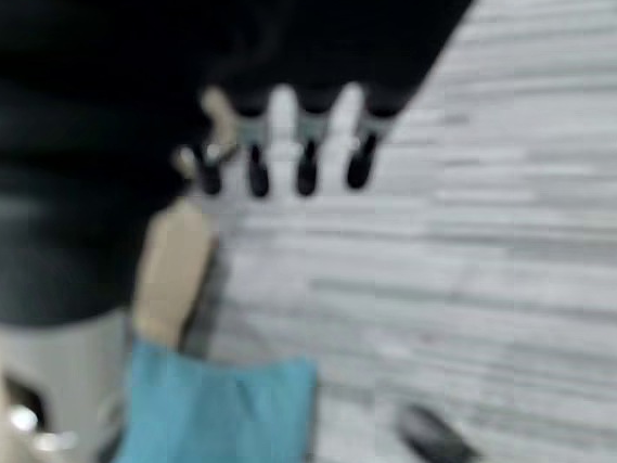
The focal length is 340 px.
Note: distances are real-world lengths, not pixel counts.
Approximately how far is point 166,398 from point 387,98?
0.427 m

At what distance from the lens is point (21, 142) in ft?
0.176

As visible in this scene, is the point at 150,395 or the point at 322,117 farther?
the point at 150,395

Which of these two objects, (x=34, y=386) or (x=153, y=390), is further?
(x=153, y=390)

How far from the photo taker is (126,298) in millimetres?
93

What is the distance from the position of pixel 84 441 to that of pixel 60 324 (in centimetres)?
5.2

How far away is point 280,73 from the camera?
0.082 metres

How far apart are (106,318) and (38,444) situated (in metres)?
0.053

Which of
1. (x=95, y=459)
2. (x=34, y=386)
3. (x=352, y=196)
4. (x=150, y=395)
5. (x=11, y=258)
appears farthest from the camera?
(x=352, y=196)

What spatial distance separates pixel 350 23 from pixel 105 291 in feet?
0.275

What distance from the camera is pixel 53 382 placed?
0.287 ft

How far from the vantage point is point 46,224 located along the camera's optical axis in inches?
2.30

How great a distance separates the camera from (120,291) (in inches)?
3.56

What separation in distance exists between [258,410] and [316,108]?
0.466m

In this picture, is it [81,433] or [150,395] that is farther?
[150,395]

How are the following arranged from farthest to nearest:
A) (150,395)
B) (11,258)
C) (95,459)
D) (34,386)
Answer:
(150,395) > (95,459) > (34,386) > (11,258)

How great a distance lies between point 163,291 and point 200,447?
26.7 centimetres

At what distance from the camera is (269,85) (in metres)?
0.089

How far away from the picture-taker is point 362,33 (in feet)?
0.239

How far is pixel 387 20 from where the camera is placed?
2.77 inches

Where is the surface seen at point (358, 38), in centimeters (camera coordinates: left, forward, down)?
(-1.0, 7.4, -4.0)

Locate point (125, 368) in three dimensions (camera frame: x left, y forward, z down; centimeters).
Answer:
(5.9, 10.6, 4.4)

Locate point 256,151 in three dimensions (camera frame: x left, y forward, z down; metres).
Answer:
(0.021, 0.139, -0.032)
